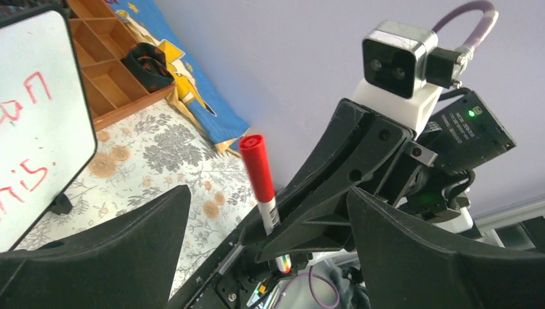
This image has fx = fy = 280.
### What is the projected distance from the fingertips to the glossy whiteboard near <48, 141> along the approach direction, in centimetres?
12.9 centimetres

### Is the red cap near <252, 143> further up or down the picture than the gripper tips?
Up

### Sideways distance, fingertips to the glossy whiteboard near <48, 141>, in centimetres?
25.2 centimetres left

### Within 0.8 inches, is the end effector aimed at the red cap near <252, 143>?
No

